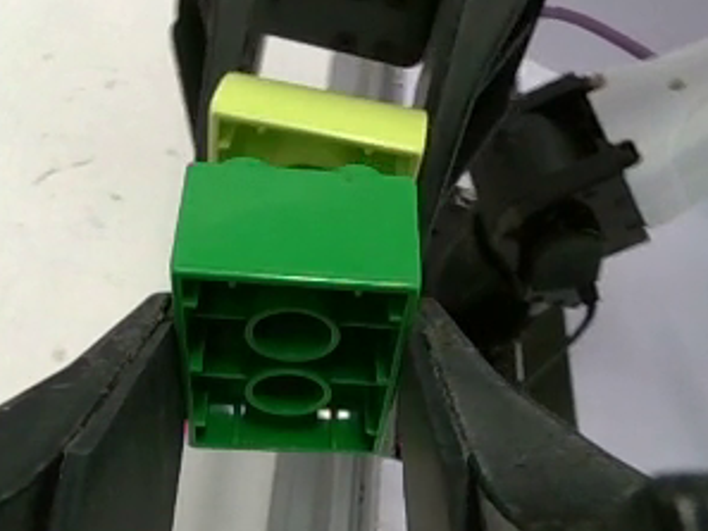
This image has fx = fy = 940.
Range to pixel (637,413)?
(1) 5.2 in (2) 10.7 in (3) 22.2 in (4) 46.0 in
(3) 22.2 in
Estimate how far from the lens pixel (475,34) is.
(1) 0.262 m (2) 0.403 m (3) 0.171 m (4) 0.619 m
(3) 0.171 m
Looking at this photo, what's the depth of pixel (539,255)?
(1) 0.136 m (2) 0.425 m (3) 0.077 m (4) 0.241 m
(2) 0.425 m
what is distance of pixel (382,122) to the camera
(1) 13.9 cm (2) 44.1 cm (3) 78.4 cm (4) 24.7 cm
(1) 13.9 cm
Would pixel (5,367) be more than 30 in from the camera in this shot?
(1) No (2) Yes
(1) No
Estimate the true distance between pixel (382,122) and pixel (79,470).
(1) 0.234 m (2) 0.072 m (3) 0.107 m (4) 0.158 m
(2) 0.072 m
